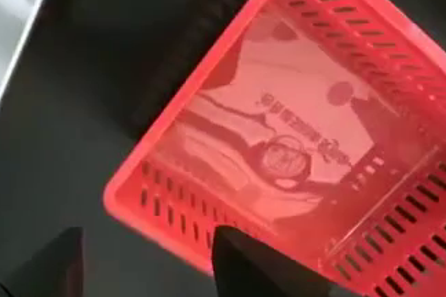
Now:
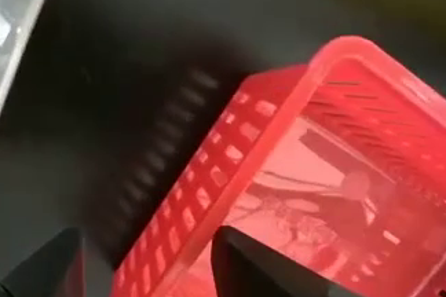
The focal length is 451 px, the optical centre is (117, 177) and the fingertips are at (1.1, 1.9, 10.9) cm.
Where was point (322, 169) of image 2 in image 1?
[307, 75]
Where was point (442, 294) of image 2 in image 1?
[407, 198]
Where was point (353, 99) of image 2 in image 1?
[326, 0]
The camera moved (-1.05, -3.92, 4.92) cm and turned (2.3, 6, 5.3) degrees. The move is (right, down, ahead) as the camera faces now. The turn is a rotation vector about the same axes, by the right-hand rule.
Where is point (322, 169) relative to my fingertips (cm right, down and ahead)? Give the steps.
Same point in image 1: (307, 75)
Lens distortion: small
Corrected for the turn = (307, 75) rotated by (-2.3, -6, -5.3) degrees = (243, 83)
Shift in y = 83 - 169 = -86 px
Pixels from centre = 83 - 177 = -94 px
Depth = (focal length * move down - pixels from centre * move ahead) / shift = (451 * (-3.92) - (-94) * 4.92) / (-86) = (-1767.92 - (-462.48)) / (-86) = -1305.44 / (-86) = 15.2 cm
Right of the camera = (x - centre x) * depth / focal length = (322 - 117) * 15.2 / 451 = 6.9 cm
Down from the camera = (y - centre y) * depth / focal length = (169 - 177) * 15.2 / 451 = -0.3 cm
From the fingertips = (right, down, depth) - fingertips = (6.9, -0.3, 15.2) - (1.1, 1.9, 10.9) = (5.8, -2.2, 4.3) cm
Between the fingers? no
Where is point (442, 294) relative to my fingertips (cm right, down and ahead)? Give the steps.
Same point in image 1: (407, 198)
Lens distortion: small
Corrected for the turn = (407, 198) rotated by (-2.3, -6, -5.3) degrees = (346, 191)
Shift in y = 191 - 294 = -103 px
Pixels from centre = 191 - 177 = 14 px
Depth = (focal length * move down - pixels from centre * move ahead) / shift = (451 * (-3.92) - 14 * 4.92) / (-103) = (-1767.92 - 68.88) / (-103) = -1836.8 / (-103) = 17.8 cm
Right of the camera ~ 13.0 cm
Down from the camera ~ 4.7 cm
From the fingertips = (right, down, depth) - fingertips = (13.0, 4.7, 17.8) - (1.1, 1.9, 10.9) = (11.9, 2.8, 6.9) cm
Between the fingers? no
